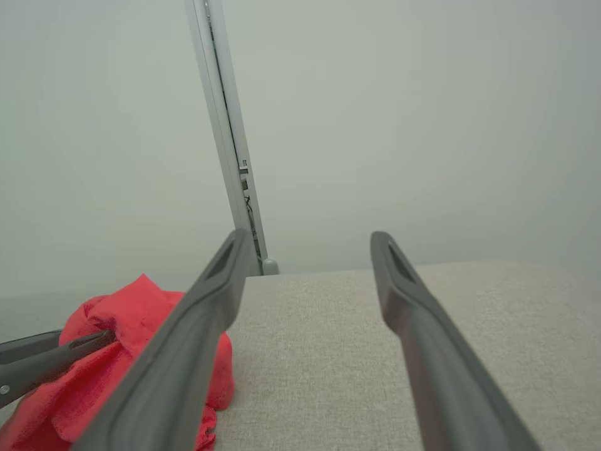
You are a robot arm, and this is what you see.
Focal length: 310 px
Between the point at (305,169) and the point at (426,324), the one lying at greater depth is the point at (305,169).
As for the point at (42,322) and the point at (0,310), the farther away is the point at (0,310).
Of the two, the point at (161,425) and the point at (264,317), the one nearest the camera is the point at (161,425).
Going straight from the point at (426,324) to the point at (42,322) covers 21.9 inches.
